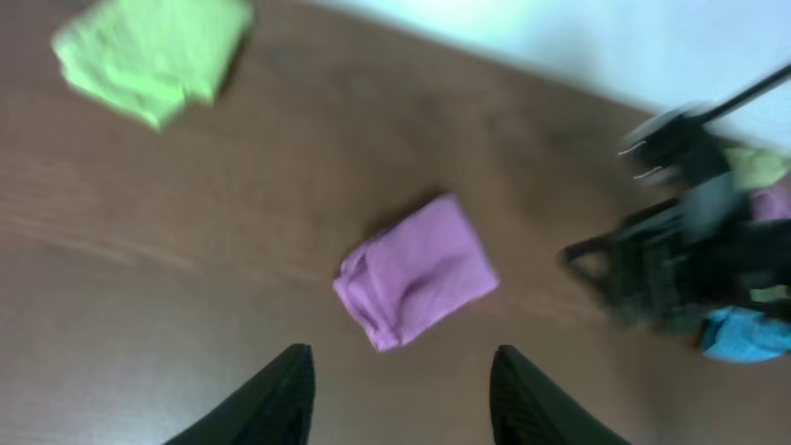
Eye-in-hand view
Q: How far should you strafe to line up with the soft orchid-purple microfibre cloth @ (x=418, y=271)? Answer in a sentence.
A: The left/right gap between the gripper fingers and the soft orchid-purple microfibre cloth @ (x=418, y=271) measures 2.0 cm to the right.
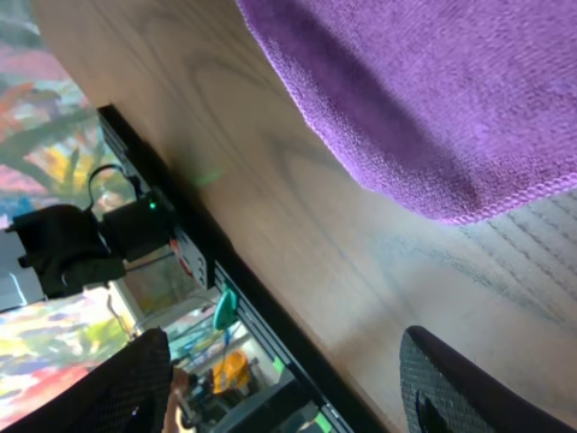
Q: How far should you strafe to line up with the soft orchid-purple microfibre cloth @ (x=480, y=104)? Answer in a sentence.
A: The left/right gap between the gripper fingers and the soft orchid-purple microfibre cloth @ (x=480, y=104) measures 7.1 cm to the right.
